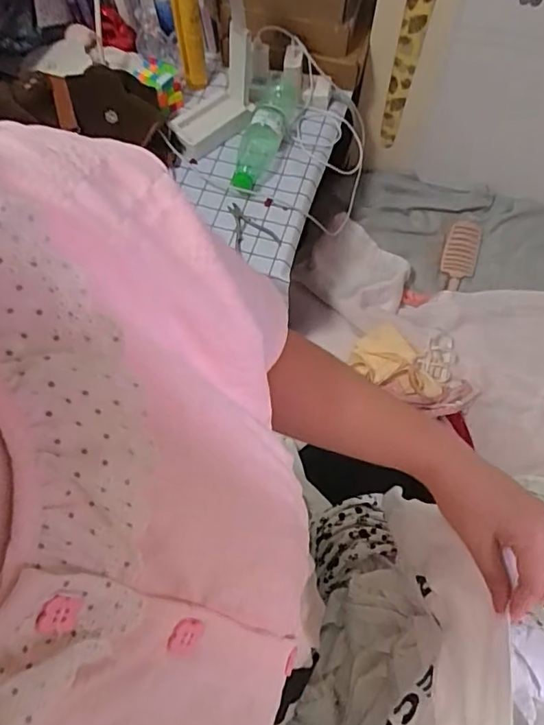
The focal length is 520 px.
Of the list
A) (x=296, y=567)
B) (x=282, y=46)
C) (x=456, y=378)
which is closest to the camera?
(x=296, y=567)

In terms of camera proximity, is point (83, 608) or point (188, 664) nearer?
point (83, 608)

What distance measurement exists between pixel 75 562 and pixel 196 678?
8.3 cm

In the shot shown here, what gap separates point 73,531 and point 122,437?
43 mm

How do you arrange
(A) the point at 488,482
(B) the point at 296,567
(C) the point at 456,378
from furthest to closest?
(C) the point at 456,378
(A) the point at 488,482
(B) the point at 296,567

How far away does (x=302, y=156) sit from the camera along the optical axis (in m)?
0.897

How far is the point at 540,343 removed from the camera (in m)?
1.001

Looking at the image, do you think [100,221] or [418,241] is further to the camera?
[418,241]

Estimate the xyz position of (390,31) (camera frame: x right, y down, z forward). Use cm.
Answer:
(26.0, -72.3, 116.1)

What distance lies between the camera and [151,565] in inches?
8.76

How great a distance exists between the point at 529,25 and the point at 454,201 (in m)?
0.322

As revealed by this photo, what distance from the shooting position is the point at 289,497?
30.2 centimetres

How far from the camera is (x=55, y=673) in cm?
18.1

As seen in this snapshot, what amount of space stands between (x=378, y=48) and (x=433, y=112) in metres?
0.296

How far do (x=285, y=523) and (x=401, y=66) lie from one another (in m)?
0.944

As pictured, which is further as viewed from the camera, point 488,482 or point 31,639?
point 488,482

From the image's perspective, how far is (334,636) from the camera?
648 mm

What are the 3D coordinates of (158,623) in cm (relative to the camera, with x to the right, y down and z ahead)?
(-4.9, 11.4, 22.1)

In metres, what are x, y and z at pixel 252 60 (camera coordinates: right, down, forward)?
(-0.033, -0.500, 0.878)

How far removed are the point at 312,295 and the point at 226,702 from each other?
85.6cm

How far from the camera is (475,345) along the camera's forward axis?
1.015 meters

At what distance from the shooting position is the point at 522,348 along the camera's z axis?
1005mm

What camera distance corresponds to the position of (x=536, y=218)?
108.0 centimetres
